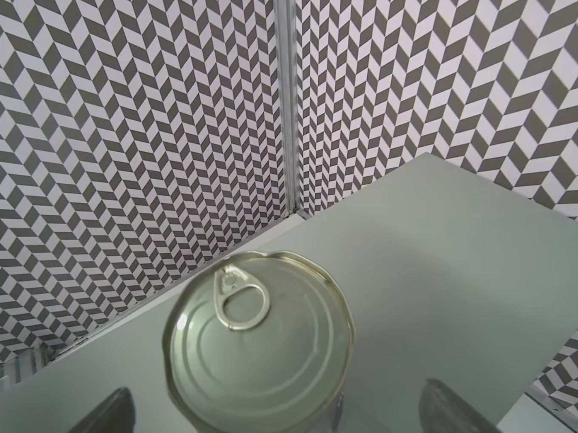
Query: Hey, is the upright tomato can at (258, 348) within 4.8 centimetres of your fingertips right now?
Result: yes
